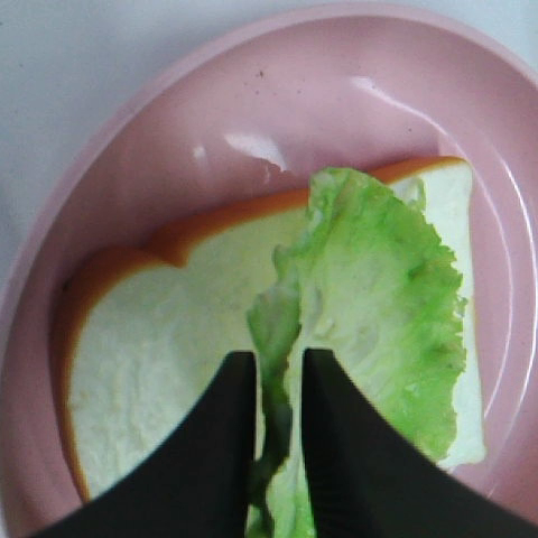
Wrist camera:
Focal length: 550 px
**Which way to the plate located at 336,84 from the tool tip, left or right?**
right

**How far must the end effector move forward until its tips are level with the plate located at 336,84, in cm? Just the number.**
7.2

